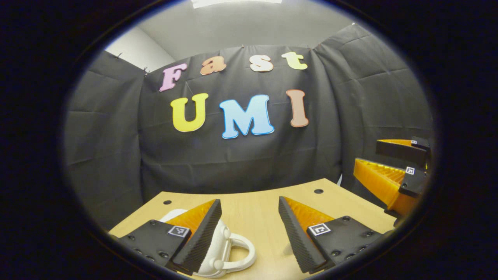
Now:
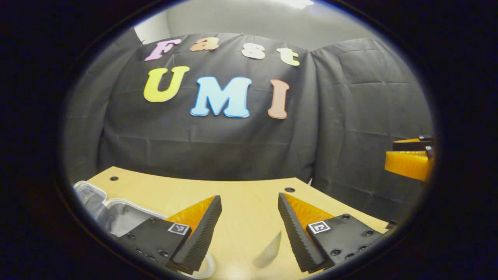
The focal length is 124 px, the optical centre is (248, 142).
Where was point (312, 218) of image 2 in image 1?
on the gripper
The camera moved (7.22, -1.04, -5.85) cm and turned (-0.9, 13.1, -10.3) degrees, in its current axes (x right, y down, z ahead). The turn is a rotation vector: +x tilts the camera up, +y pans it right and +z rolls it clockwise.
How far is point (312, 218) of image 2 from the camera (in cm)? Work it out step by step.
In image 1: it moves with the camera, so can't triangulate
Depth by eye ≈ 7.4 cm
